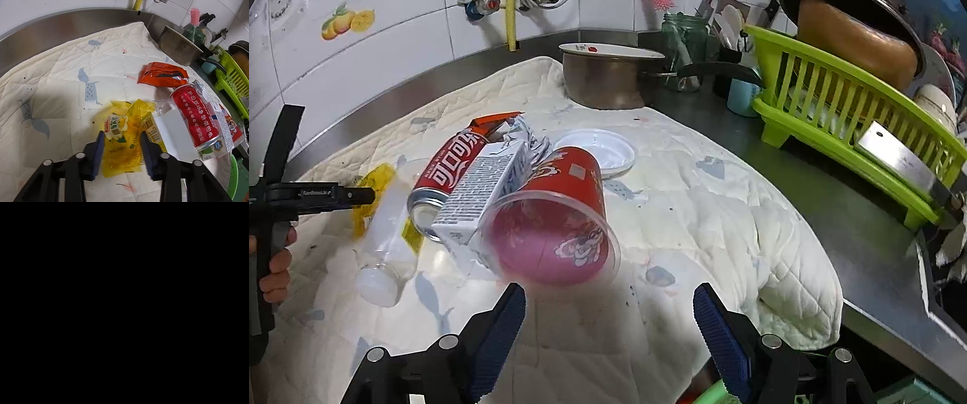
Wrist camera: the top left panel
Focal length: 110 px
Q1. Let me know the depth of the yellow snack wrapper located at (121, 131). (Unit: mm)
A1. 106mm

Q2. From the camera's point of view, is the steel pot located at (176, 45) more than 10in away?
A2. yep

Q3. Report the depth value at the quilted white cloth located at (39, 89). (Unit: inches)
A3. 5.7in

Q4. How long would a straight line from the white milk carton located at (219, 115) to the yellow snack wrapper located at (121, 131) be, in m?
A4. 0.193m

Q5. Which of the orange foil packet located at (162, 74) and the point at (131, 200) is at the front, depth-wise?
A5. the point at (131, 200)

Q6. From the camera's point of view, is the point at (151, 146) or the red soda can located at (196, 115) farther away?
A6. the red soda can located at (196, 115)

